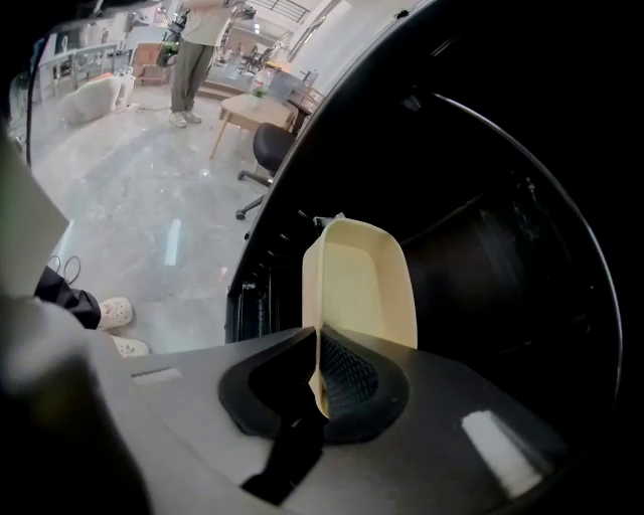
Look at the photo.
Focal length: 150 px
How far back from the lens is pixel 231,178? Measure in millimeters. roughly 947 mm
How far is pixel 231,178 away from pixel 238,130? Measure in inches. roughly 34.7 in
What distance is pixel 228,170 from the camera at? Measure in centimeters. roughly 96.5 cm
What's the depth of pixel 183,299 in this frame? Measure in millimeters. roughly 518 mm
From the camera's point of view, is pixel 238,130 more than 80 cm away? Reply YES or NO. YES
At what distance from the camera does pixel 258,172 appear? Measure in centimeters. roughly 109.1 cm
